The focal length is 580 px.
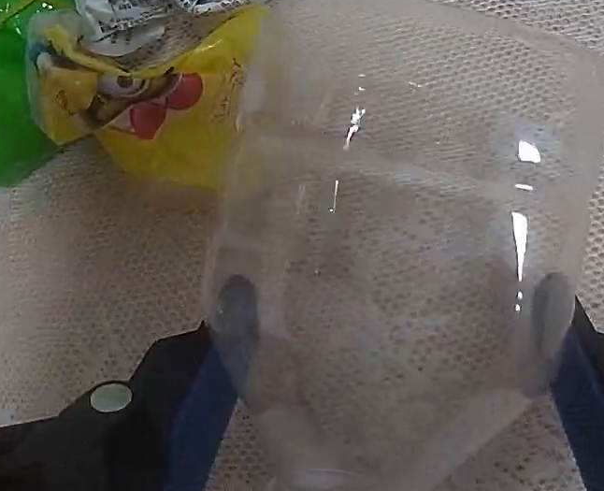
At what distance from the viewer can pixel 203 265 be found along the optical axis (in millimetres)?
152

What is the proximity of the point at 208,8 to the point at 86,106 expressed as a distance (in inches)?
1.44

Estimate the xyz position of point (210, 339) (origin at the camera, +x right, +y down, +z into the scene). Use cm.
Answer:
(-1.7, 1.7, 10.4)

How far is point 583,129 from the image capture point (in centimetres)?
13.5

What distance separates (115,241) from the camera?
16.0 centimetres

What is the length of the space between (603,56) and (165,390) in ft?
0.459

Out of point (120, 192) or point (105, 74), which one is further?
point (120, 192)

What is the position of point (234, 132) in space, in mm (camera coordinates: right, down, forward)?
(-17, -27, 140)

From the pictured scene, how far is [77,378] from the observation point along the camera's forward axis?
0.152m

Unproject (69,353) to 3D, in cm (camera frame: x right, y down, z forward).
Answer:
(-6.6, 3.3, 15.4)

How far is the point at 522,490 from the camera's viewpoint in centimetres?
11.7

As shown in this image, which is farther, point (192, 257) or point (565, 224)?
point (192, 257)

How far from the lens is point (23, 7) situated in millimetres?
141

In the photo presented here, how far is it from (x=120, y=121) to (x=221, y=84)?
2.7cm

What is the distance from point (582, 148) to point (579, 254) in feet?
0.094

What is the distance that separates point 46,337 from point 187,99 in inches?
3.21

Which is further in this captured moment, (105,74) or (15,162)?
(15,162)

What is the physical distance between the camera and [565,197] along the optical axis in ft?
0.430

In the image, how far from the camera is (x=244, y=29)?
0.451ft

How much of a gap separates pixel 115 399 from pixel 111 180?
9.4 centimetres

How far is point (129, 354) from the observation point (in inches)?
5.90
